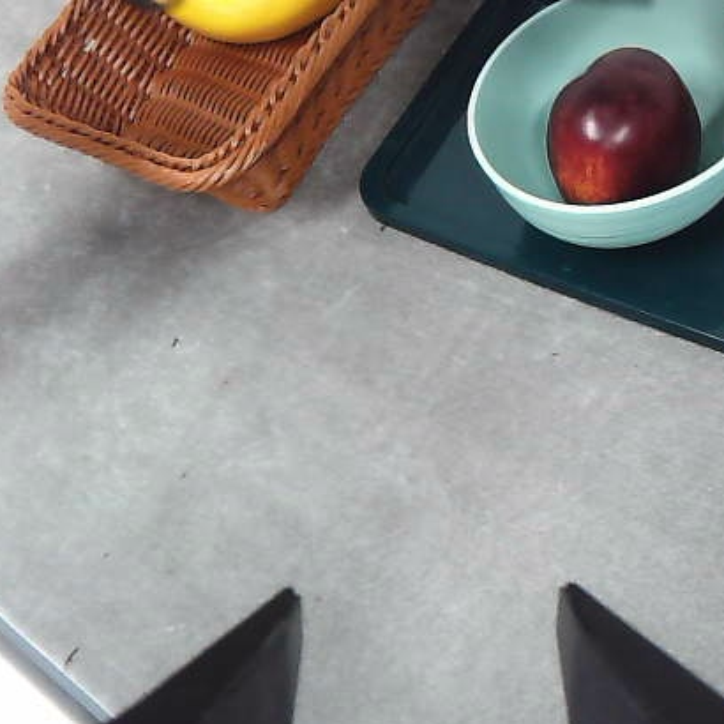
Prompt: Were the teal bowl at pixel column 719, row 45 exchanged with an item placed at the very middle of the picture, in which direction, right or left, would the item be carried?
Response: right

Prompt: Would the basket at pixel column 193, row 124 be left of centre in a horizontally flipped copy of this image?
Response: no

